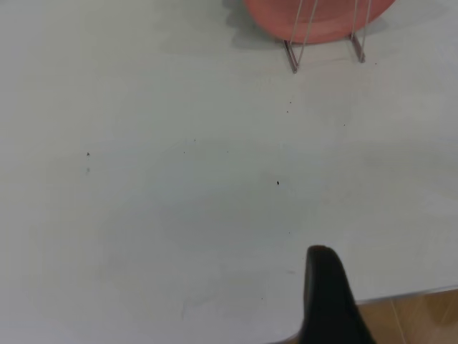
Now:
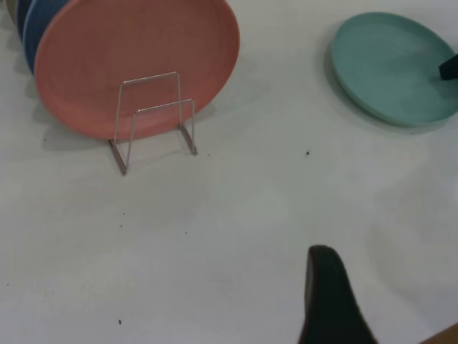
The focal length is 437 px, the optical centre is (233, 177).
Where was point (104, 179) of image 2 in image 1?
[277, 74]
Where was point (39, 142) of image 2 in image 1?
[229, 41]
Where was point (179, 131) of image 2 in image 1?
[349, 41]
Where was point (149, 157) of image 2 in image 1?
[318, 60]
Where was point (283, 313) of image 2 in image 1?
[431, 207]
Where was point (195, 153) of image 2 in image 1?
[363, 61]
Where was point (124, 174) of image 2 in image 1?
[295, 71]
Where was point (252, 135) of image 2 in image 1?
[423, 51]
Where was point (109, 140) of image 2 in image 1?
[286, 41]
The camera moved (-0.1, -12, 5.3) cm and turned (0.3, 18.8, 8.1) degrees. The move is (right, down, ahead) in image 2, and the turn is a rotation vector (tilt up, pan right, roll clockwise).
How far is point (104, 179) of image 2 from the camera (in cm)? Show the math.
Match in image 1: (277, 74)
Lens distortion: small
With the camera's turn undone = (277, 74) rotated by (-0.3, -18.8, -8.1) degrees = (117, 79)
Shift in y = 79 - 179 = -100 px
Pixels from centre = 79 - 177 = -98 px
Depth = (focal length · move down - pixels from centre · move ahead) / shift = (437 · (-12) - (-98) · 5.3) / (-100) = (-5244 - (-519.4)) / (-100) = -4724.6 / (-100) = 47.2 cm
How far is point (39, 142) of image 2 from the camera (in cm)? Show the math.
Match in image 1: (229, 41)
Lens distortion: small
With the camera's turn undone = (229, 41) rotated by (-0.3, -18.8, -8.1) degrees = (59, 47)
Shift in y = 47 - 142 = -95 px
Pixels from centre = 47 - 177 = -130 px
Depth = (focal length · move down - pixels from centre · move ahead) / shift = (437 · (-12) - (-130) · 5.3) / (-95) = (-5244 - (-689)) / (-95) = -4555 / (-95) = 47.9 cm
